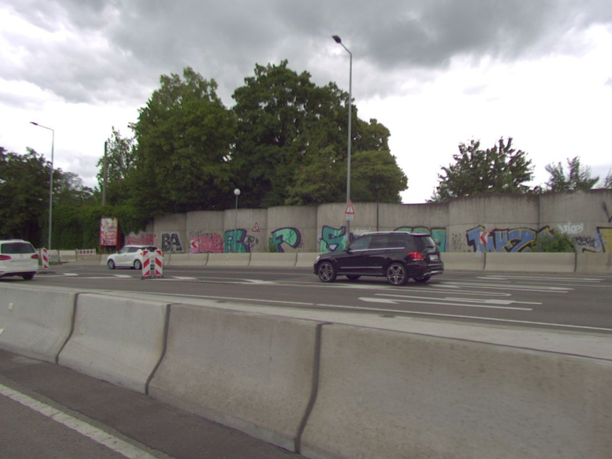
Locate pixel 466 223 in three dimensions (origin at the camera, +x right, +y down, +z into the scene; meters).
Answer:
(8.63, -0.28, 25.83)

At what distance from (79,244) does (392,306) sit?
4591 centimetres

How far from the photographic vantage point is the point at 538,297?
11098 millimetres

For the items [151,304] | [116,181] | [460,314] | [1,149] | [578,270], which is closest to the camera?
[460,314]

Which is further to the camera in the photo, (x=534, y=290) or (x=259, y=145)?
(x=259, y=145)

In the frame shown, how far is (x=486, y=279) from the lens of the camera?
16551 mm

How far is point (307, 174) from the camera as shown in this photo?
113 ft

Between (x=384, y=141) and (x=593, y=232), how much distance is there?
1199 inches

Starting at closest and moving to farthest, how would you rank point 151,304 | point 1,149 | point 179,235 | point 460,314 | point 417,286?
point 460,314, point 151,304, point 417,286, point 179,235, point 1,149

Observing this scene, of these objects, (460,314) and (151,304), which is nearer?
(460,314)

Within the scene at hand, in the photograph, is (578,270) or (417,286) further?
(578,270)

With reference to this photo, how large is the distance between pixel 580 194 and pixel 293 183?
19406 millimetres

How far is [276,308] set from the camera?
10.5 metres

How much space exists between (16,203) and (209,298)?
1714 inches

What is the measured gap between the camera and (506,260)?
1985cm

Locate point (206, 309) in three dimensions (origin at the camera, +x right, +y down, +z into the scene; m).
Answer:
(-2.20, 1.73, 10.66)

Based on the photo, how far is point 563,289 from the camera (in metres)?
12.8

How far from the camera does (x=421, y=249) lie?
46.8ft

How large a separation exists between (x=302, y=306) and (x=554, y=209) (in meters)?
18.1

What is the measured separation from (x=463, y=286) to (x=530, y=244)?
40.7 feet

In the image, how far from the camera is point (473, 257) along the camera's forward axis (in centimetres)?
1420

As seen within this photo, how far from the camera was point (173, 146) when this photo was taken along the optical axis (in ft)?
124

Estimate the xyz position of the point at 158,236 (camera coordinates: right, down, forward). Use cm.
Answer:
(-1316, 55, 4301)
